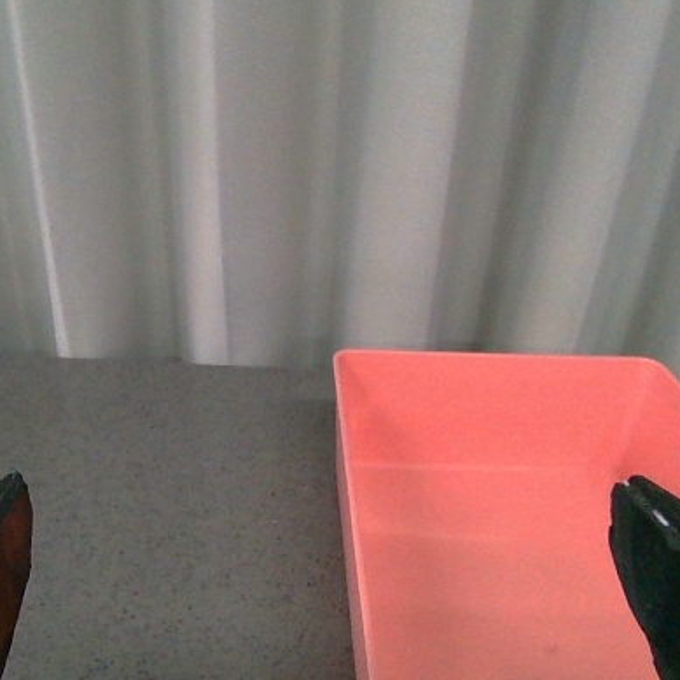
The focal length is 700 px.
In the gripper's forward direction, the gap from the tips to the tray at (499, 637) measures 19.6 cm.
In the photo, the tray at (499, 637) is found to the right of the gripper.
